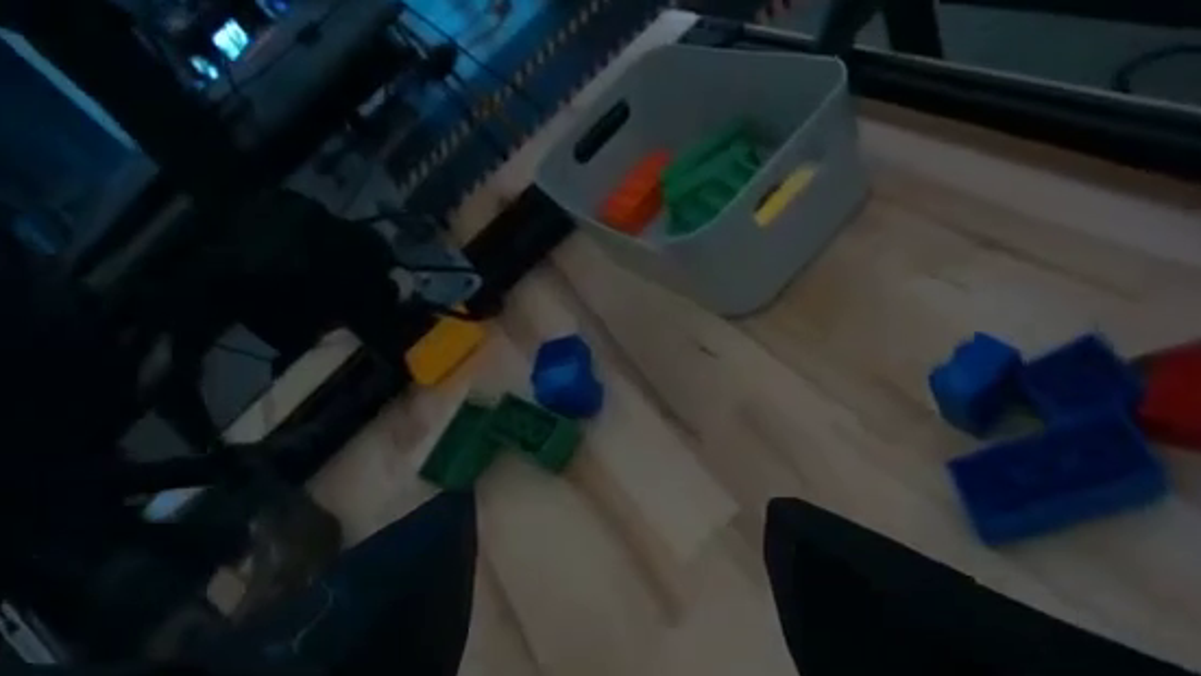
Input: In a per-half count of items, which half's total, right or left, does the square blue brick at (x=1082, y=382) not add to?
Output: left
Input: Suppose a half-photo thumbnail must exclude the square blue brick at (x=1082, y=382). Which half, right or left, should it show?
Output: left
